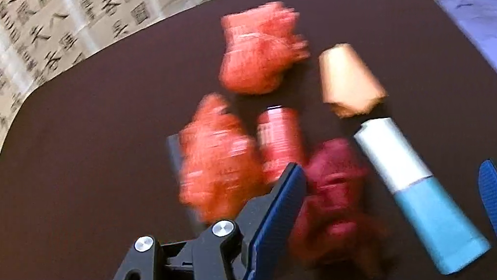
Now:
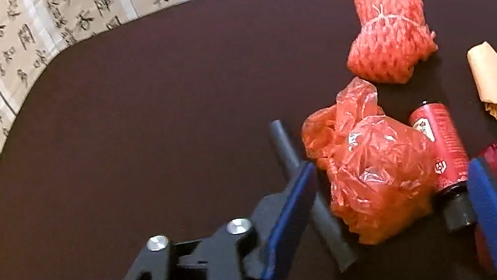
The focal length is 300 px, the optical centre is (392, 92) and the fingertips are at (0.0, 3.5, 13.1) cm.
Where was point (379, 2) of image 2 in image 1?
[242, 22]
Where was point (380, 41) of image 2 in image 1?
[240, 58]
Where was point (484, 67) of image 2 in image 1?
[333, 69]
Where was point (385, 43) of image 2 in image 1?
[244, 60]
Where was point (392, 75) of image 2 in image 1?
[253, 87]
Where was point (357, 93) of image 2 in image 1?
[207, 107]
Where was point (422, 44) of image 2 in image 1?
[277, 55]
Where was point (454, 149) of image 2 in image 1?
[283, 149]
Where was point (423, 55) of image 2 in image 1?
[283, 64]
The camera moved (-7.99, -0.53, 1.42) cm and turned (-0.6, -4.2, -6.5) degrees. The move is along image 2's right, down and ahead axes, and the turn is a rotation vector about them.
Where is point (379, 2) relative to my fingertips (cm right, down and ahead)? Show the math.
In image 1: (242, 22)
Lens distortion: too large to triangulate
Depth by eye: about 18.4 cm
Right of the camera: about -0.8 cm
Down from the camera: about -5.7 cm
From the fingertips = (right, down, depth) - fingertips = (-0.8, -5.7, 18.4) - (0.0, 3.5, 13.1) = (-0.8, -9.2, 5.3) cm
Between the fingers? no
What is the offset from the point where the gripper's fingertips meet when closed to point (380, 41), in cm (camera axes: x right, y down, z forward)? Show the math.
In image 1: (240, 58)
Lens distortion: too large to triangulate
Depth by eye: about 17.7 cm
Right of the camera = (x - centre x) * depth / focal length = (380 - 392) * 17.7 / 300 = -0.7 cm
Down from the camera = (y - centre y) * depth / focal length = (41 - 92) * 17.7 / 300 = -3.0 cm
From the fingertips = (right, down, depth) - fingertips = (-0.7, -3.0, 17.7) - (0.0, 3.5, 13.1) = (-0.7, -6.5, 4.6) cm
Between the fingers? no
